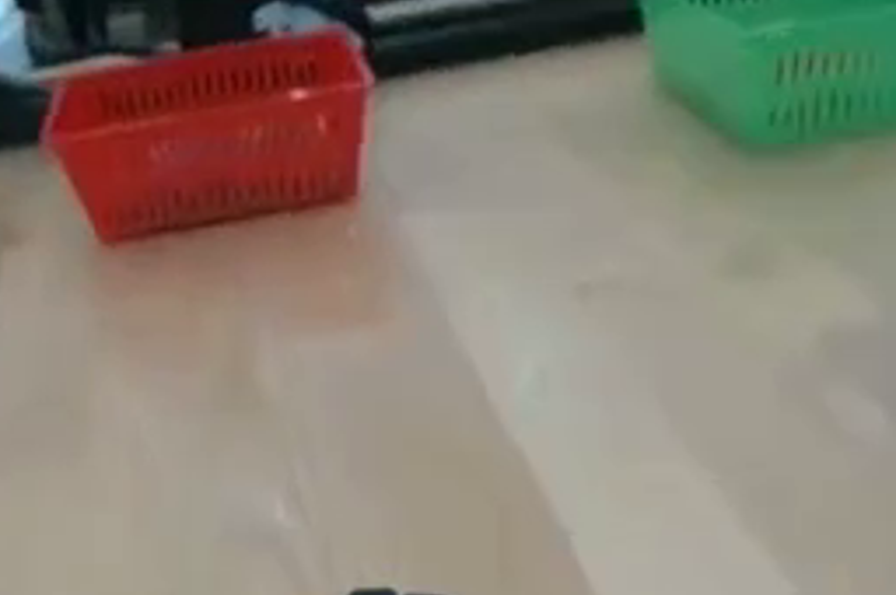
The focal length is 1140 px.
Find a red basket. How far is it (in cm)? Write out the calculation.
Pixel: (201, 138)
Endpoints: (61, 164), (364, 107)
Span in pixels = sqrt((364 - 61)^2 + (164 - 107)^2) = 308 px
True span: about 13.8 cm
Depth = focal length * true span / span in pixels = 1140 * 13.8 / 308 = 51.1 cm
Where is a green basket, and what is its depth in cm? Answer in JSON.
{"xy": [855, 71], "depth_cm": 49.5}
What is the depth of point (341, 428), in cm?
37.8
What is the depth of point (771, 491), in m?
0.317
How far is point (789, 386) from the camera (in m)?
0.360
